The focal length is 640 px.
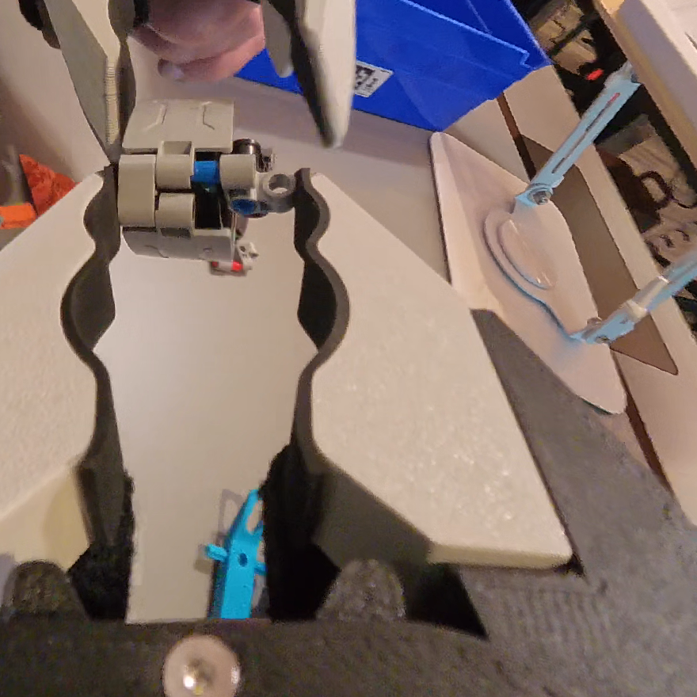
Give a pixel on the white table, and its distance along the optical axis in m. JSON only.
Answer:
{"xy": [189, 398], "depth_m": 0.285}

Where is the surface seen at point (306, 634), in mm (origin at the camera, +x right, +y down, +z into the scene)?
(-4, 22, 57)

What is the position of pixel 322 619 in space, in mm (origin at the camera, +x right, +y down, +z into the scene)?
(-3, 23, 62)

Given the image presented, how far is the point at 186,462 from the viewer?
0.272m

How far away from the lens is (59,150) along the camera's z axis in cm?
28.9

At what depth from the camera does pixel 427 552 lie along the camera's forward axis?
71 millimetres

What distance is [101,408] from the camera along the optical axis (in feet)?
0.243

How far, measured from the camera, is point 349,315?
0.094 m

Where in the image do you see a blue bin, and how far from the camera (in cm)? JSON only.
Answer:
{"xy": [419, 20], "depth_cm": 41.3}

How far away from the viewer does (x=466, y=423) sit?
8.3cm

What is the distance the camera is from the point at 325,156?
1.456 feet

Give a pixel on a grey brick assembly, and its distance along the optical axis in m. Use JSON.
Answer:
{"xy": [177, 201], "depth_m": 0.126}

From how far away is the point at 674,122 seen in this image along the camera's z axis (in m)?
0.429
